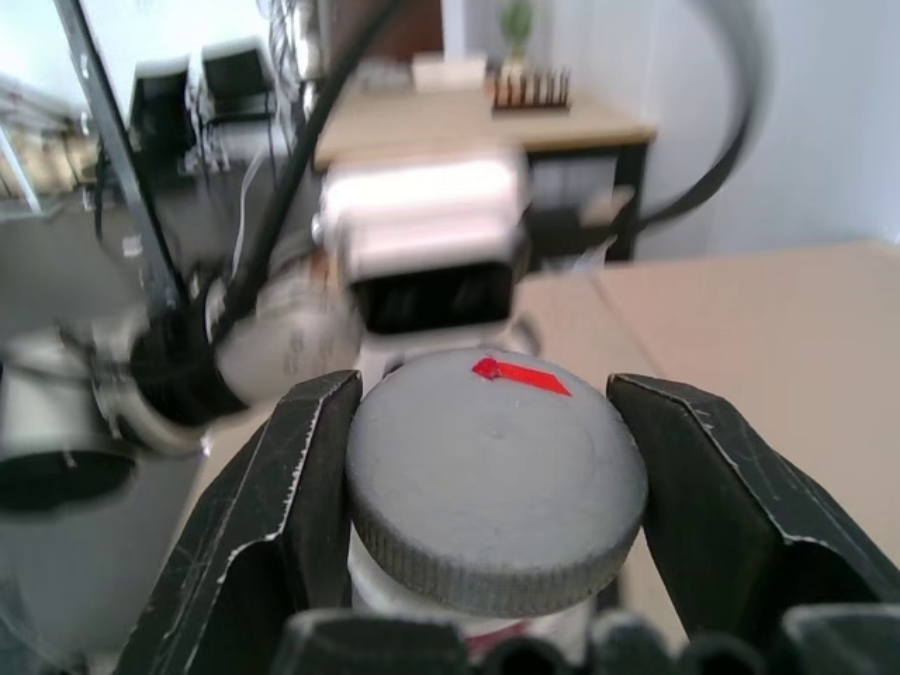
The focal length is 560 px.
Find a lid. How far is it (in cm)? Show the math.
Location: (490, 473)
Endpoints: (347, 457), (637, 530)
Apparent size = √((637 - 347)² + (530 - 457)²) = 299 px
Physical size ≈ 4.4 cm
Distance = focal length × physical size / apparent size = 560 × 4.4 / 299 = 8.2 cm
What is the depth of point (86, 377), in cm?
25.0
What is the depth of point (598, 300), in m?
0.633
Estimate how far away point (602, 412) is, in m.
0.094
